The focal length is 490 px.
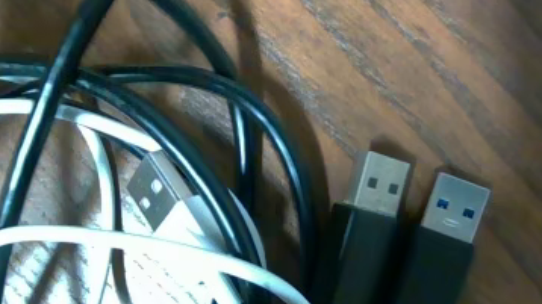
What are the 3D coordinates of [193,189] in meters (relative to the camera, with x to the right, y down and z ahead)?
(-0.017, 0.008, 0.104)

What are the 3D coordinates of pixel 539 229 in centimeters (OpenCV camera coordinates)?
(6.0, 1.7, 11.2)

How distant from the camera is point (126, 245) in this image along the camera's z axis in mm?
95

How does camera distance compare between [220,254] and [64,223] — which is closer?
[220,254]

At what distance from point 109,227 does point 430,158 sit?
0.08m

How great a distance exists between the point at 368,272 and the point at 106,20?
0.278ft

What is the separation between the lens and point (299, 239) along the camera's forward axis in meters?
0.11

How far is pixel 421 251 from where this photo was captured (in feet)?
0.34

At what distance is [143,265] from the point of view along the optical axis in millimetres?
115

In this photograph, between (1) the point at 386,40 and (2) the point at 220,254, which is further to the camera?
(1) the point at 386,40

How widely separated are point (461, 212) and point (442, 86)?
1.14 inches

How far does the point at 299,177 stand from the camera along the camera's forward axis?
0.11 m

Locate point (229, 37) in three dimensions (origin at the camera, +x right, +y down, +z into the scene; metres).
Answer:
(-0.010, -0.027, 0.117)

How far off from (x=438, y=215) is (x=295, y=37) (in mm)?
51

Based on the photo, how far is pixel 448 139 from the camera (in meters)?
0.11

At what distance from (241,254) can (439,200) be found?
44mm

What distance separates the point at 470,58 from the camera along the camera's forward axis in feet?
0.38

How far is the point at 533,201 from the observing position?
11.2cm

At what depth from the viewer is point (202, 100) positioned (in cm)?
11.7

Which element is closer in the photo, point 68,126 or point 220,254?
point 220,254

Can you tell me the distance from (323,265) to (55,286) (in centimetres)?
6.5
